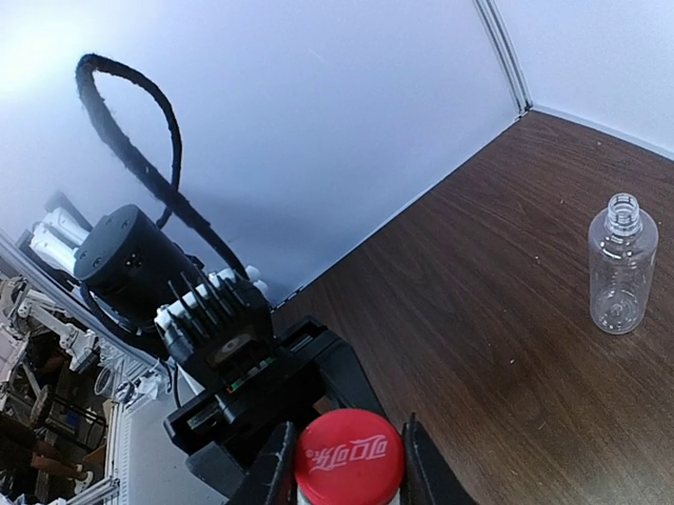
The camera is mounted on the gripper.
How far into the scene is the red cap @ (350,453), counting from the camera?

Approximately 79 millimetres.

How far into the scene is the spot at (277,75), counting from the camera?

Approximately 526 millimetres.

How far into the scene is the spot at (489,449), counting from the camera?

Approximately 316 millimetres.

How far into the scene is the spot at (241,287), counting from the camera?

Approximately 118 millimetres.

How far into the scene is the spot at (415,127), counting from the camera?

Approximately 652 millimetres.

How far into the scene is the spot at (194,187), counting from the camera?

Approximately 561 millimetres.

